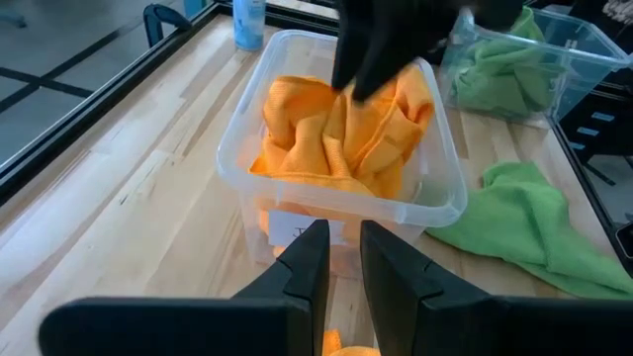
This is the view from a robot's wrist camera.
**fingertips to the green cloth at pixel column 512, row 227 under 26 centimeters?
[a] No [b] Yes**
a

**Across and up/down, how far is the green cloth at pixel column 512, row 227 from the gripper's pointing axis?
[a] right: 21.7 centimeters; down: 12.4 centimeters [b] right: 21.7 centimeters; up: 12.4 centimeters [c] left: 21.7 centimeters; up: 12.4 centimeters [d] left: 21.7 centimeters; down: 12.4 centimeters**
a

